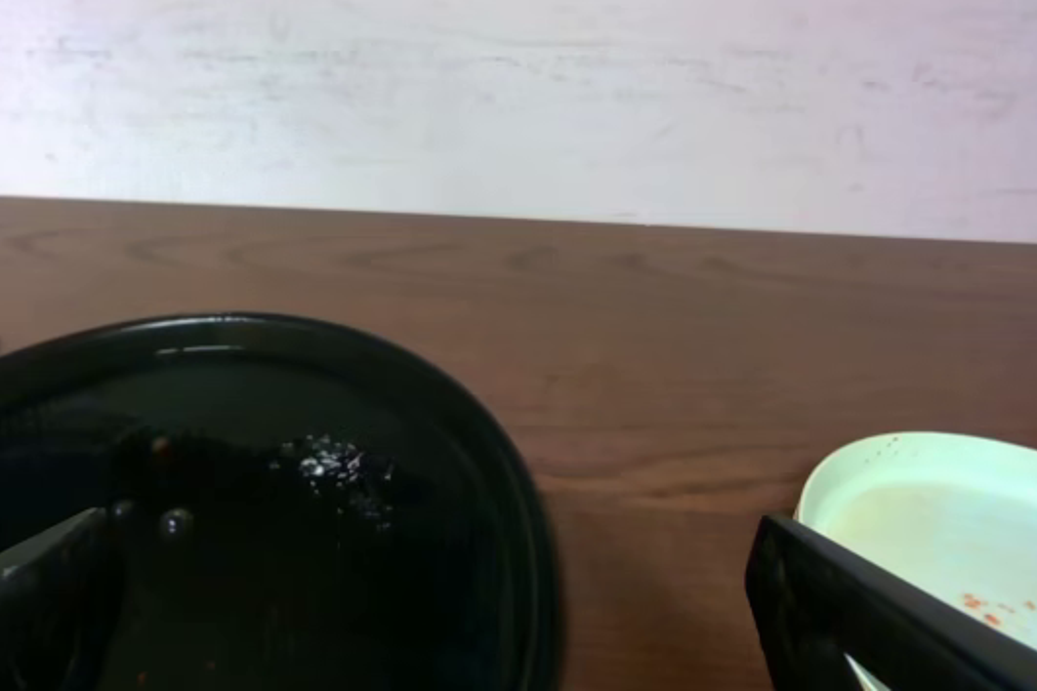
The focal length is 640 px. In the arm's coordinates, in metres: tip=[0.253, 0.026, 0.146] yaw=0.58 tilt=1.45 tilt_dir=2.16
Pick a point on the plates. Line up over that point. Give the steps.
Plates: pixel (952, 526)
Where the gripper would land: below the image
Offset right in the image: about 0.233 m
Offset up in the image: about 0.139 m
Image right, in the arm's axes = (cos(yaw), sin(yaw)) = (cos(0.58), sin(0.58)) = (0.836, 0.548)
Image up, in the arm's axes = (-sin(yaw), cos(yaw)) = (-0.548, 0.836)
Move = offset right * image right + offset up * image up = 0.233 * (0.836, 0.548) + 0.139 * (-0.548, 0.836) = (0.119, 0.244) m
Goal = tip + move = (0.253, 0.026) + (0.119, 0.244) = (0.372, 0.270) m
Distance to move = sqrt(0.119^2 + 0.244^2) = 0.271 m
Already lined up (within 0.02 m)? 0.271 >= 0.02, so no
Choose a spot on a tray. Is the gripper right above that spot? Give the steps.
Tray: pixel (258, 477)
Where the gripper would land: below the image
Offset right in the image: about -0.092 m
Offset up in the image: about 0.170 m
Image right, in the arm's axes = (cos(yaw), sin(yaw)) = (cos(0.58), sin(0.58)) = (0.836, 0.548)
Image up, in the arm's axes = (-sin(yaw), cos(yaw)) = (-0.548, 0.836)
Move = offset right * image right + offset up * image up = -0.092 * (0.836, 0.548) + 0.170 * (-0.548, 0.836) = (-0.170, 0.092) m
Goal = tip + move = (0.253, 0.026) + (-0.170, 0.092) = (0.083, 0.118) m
Distance to move = sqrt((-0.170)^2 + 0.092^2) = 0.193 m
Lined up (within 0.02 m)? 0.193 >= 0.02, so no
